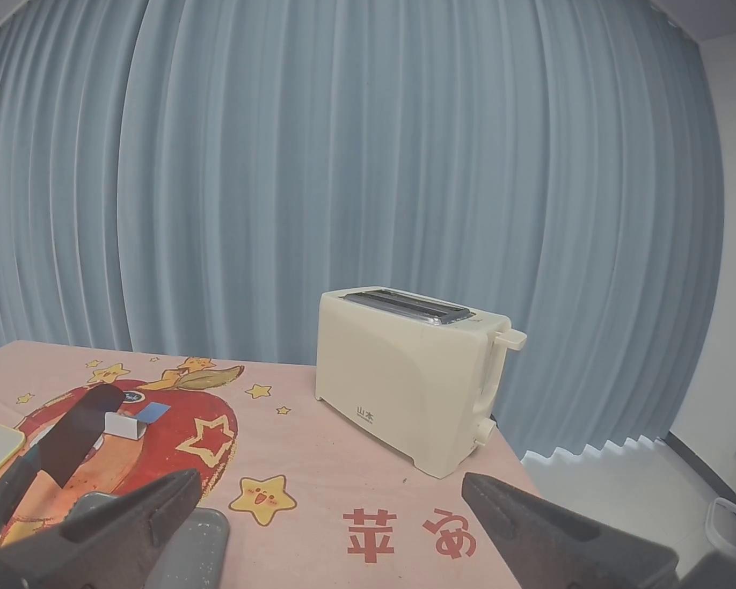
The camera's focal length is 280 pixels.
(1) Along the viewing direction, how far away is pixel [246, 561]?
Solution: Roughly 0.139 m
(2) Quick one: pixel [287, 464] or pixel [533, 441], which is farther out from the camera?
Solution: Pixel [533, 441]
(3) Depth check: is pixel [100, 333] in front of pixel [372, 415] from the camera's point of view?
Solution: Nope
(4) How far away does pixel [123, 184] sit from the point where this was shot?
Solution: Roughly 0.784 m
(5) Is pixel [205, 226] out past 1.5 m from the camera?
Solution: Nope
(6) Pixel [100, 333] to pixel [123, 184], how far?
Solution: Roughly 0.657 m
